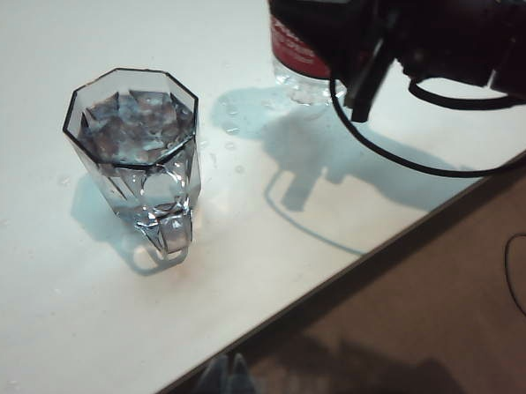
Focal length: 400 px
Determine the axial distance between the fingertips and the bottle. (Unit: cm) Still 27.1 cm.
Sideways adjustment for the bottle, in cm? I'd say 3.3 cm to the right.
